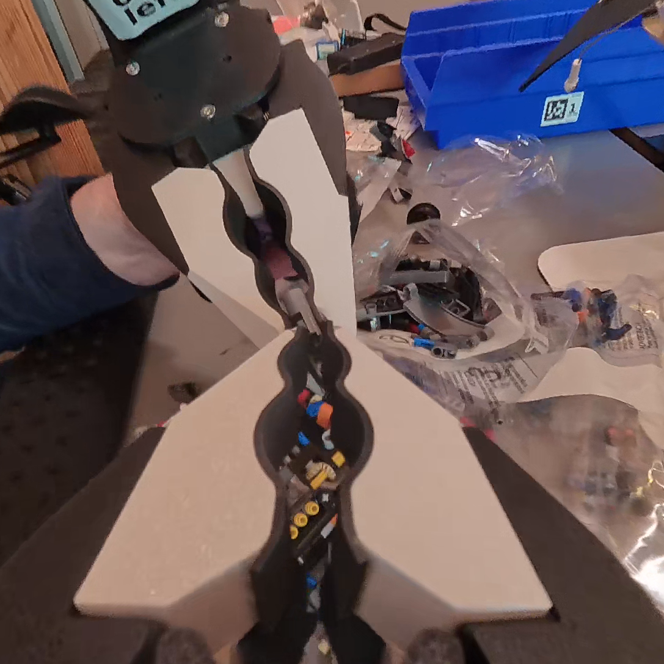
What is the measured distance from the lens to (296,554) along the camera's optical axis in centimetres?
23.1

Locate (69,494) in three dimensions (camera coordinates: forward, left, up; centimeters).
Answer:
(26.8, 15.2, -9.5)

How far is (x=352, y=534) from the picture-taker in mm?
71

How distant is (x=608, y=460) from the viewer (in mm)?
264

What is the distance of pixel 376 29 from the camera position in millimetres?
892

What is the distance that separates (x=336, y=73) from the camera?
0.758 meters

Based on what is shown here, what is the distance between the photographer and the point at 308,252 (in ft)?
0.565

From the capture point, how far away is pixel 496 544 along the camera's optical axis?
0.230ft

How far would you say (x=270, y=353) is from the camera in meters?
0.116

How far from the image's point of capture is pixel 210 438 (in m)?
0.089
